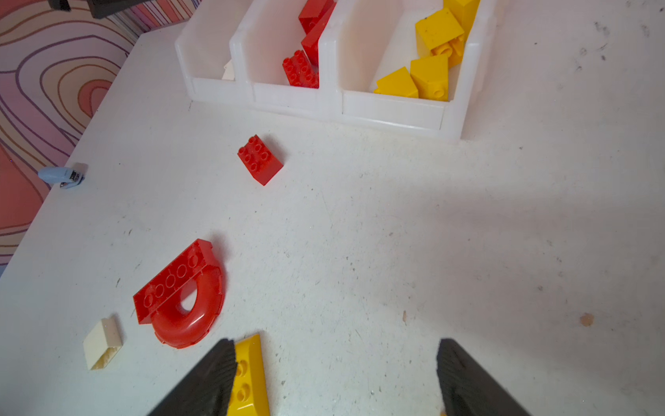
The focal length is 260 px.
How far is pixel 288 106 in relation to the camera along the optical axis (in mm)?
289

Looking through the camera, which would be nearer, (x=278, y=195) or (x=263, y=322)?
(x=263, y=322)

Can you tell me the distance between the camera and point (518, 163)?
0.697 feet

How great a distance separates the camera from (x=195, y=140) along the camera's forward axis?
0.394 metres

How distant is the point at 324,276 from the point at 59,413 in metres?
0.353

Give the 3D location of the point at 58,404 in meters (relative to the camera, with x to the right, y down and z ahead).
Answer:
(-0.321, 0.215, 0.315)

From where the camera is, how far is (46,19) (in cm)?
52.4

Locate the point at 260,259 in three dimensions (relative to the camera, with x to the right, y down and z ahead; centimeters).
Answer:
(-7.5, 5.0, 27.8)

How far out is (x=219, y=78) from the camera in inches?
15.72

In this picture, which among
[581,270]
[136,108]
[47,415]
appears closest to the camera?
[581,270]

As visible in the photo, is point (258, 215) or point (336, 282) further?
point (258, 215)

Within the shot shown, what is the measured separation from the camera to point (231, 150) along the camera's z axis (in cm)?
35.5

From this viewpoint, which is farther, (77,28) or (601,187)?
(77,28)

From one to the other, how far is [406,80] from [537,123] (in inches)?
4.45

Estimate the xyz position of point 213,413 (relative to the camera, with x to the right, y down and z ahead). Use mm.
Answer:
(-35, 57, 80)

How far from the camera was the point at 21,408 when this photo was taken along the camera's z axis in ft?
1.101

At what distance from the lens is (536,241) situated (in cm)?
19.0

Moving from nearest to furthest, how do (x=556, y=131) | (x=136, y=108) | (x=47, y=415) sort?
(x=556, y=131) → (x=47, y=415) → (x=136, y=108)

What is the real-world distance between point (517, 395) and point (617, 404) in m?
0.049

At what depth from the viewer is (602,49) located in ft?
0.715

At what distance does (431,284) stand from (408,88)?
0.157m

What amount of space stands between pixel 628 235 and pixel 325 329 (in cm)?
22.3

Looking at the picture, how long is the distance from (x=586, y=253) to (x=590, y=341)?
52 millimetres
